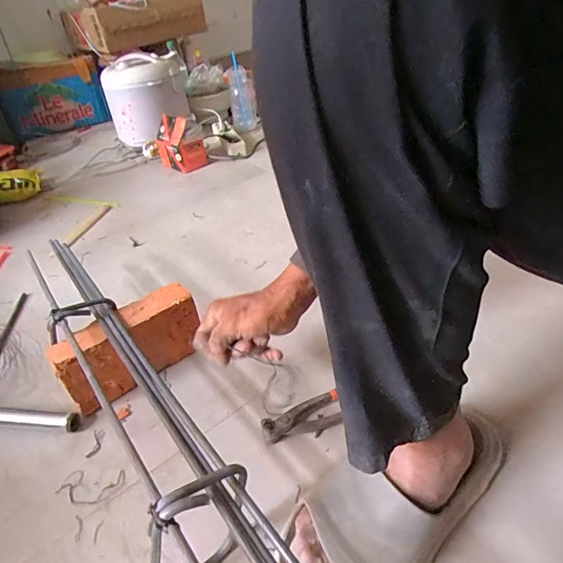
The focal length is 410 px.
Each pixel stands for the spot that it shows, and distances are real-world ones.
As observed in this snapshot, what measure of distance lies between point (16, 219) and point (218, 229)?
19.64 inches

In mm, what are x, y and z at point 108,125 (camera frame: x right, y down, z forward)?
(-713, -646, 1690)

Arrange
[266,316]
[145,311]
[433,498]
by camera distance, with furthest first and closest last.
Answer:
[145,311] > [266,316] > [433,498]

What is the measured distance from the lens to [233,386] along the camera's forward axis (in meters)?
0.56

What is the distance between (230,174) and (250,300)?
2.594 feet

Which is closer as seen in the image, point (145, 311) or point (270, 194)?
point (145, 311)

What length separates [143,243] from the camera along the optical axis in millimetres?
879

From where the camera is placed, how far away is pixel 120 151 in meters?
1.38

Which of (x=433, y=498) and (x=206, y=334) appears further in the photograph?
(x=206, y=334)

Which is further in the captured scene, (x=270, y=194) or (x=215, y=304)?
(x=270, y=194)

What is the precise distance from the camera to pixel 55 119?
1490 mm

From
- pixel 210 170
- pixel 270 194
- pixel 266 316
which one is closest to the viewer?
pixel 266 316

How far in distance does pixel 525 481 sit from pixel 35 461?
555mm

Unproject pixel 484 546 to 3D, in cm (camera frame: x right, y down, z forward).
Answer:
(18.7, 24.3, 37.6)

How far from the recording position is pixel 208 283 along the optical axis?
0.73 m

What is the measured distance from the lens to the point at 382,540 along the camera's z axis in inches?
13.24

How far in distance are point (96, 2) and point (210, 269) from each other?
1.35 m

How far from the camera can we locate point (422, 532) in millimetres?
344

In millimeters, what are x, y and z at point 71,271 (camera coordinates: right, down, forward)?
(-321, -15, 626)

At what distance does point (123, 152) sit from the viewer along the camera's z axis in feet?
4.47

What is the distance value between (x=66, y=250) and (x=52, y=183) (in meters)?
0.61

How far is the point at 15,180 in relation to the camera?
1105 mm

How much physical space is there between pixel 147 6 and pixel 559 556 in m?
1.92
